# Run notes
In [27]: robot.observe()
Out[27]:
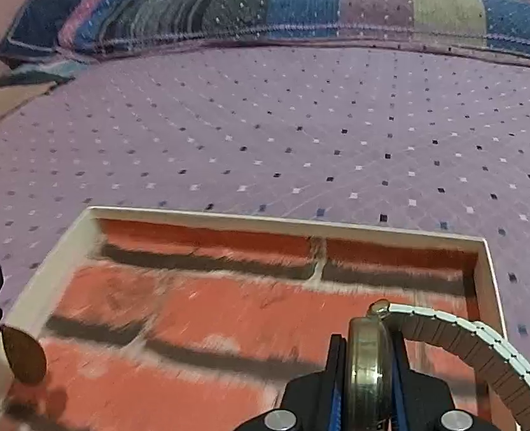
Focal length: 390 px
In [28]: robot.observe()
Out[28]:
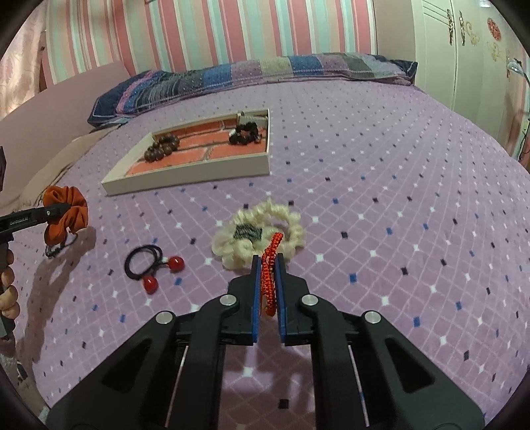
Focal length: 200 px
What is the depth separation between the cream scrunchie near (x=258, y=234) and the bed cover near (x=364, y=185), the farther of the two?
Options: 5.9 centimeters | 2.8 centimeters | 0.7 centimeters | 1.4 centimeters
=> 5.9 centimeters
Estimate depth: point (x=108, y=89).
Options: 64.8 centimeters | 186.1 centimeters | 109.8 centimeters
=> 109.8 centimeters
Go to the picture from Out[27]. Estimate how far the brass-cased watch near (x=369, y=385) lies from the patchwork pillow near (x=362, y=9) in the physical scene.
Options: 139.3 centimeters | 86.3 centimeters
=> 86.3 centimeters
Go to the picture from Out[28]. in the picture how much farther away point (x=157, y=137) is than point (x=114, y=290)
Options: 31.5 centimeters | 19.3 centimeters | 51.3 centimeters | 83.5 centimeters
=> 31.5 centimeters
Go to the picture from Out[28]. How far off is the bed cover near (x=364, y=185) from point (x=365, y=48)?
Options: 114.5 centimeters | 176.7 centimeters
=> 176.7 centimeters
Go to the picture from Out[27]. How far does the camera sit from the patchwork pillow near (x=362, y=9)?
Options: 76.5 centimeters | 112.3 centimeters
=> 76.5 centimeters
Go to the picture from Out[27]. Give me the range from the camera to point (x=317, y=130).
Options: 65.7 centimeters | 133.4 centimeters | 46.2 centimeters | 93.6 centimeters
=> 46.2 centimeters
